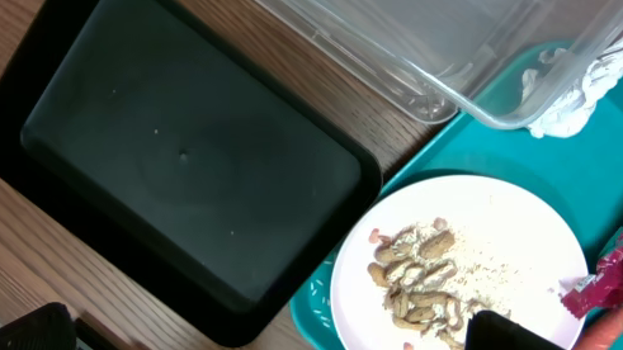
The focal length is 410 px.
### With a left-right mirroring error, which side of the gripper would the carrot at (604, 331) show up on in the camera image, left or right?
left

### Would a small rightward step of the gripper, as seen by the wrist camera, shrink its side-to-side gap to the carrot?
yes

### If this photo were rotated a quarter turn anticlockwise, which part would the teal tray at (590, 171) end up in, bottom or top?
top

